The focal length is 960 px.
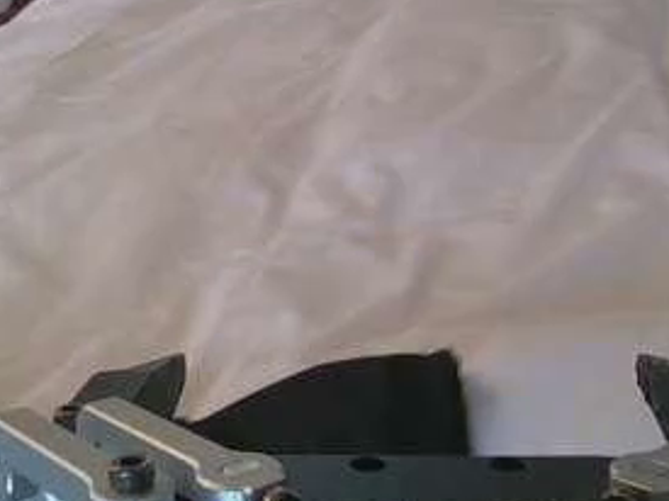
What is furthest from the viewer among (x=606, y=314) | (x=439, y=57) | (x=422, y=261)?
(x=439, y=57)

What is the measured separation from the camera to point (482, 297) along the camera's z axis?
48.6 centimetres

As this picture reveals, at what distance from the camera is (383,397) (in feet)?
1.259

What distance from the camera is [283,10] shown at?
3.541 feet

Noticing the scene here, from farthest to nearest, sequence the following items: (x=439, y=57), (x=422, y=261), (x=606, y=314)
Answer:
(x=439, y=57)
(x=422, y=261)
(x=606, y=314)

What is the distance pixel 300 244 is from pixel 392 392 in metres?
0.212

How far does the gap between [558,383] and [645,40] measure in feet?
1.437

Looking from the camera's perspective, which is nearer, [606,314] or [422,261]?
[606,314]

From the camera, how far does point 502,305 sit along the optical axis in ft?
1.557

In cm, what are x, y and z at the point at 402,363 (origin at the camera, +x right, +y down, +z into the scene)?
(2.8, 4.5, 39.4)

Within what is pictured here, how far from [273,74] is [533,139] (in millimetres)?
319

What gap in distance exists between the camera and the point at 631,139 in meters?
0.595

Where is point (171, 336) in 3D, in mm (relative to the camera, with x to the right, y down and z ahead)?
(-88, 46, 530)

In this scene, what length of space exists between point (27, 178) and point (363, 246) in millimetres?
330

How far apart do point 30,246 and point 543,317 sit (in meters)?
0.368

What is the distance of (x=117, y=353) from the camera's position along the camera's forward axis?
1.721 feet

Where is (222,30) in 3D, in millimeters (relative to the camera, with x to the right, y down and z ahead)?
(-126, -250, 1064)

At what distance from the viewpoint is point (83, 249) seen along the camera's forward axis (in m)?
0.640

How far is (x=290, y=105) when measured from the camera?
2.568 ft

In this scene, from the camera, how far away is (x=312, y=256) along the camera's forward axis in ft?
1.860

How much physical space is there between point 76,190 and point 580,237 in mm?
386

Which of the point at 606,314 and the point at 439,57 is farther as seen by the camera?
the point at 439,57
